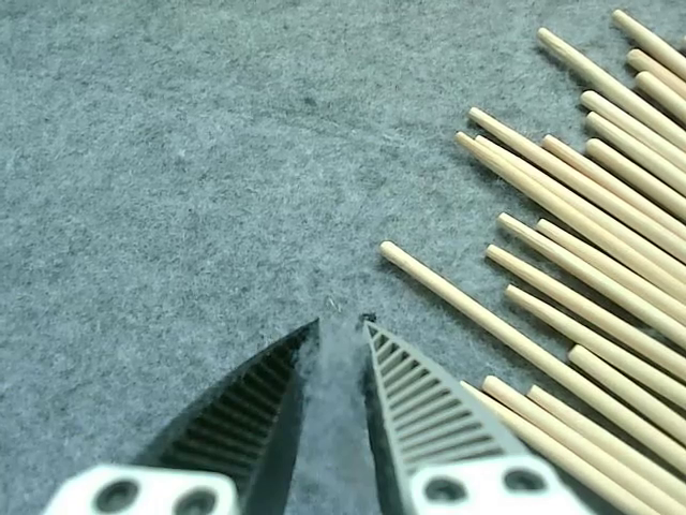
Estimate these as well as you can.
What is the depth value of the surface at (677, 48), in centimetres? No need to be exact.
I'd say 19 cm.
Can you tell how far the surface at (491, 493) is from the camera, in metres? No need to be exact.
About 0.07 m.
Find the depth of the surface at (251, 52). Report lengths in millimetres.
Somewhere near 232 mm.
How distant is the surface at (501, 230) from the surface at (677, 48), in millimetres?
roughly 106 mm
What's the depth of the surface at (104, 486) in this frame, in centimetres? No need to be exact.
It's about 7 cm away.
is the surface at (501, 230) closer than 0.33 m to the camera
Yes
